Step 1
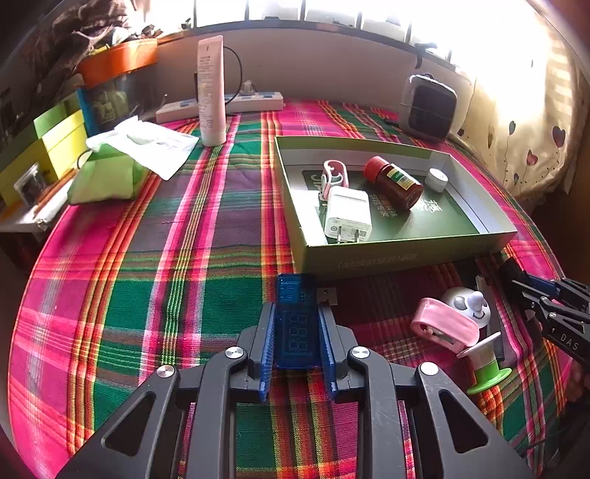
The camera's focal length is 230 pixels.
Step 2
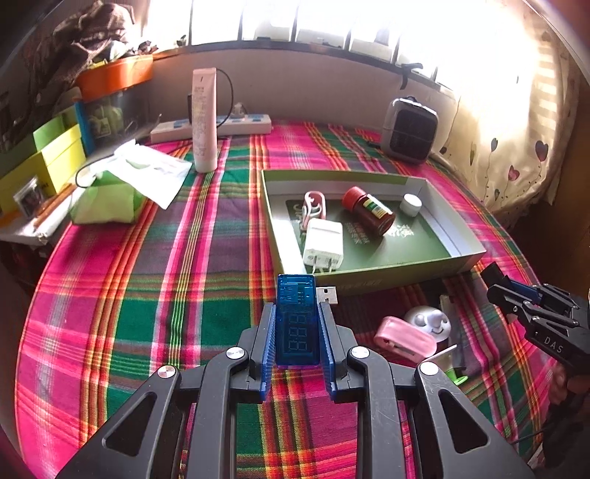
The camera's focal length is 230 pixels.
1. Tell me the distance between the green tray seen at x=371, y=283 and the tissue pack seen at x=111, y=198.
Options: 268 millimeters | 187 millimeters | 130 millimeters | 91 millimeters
268 millimeters
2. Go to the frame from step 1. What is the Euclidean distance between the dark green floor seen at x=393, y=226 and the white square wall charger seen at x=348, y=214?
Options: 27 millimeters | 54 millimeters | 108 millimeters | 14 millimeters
54 millimeters
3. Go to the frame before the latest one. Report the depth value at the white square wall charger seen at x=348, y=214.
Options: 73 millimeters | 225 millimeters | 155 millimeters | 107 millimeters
155 millimeters
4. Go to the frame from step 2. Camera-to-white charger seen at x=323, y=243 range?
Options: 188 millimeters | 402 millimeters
188 millimeters
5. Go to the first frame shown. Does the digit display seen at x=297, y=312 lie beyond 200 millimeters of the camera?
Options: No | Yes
No
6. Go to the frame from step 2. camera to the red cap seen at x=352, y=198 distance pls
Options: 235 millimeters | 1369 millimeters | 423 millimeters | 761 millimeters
235 millimeters
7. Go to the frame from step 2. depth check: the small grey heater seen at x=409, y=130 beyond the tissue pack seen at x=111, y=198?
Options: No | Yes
Yes
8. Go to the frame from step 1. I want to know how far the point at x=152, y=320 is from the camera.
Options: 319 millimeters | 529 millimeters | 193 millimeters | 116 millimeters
116 millimeters
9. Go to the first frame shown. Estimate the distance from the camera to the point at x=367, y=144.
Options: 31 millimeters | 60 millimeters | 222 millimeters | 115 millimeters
222 millimeters
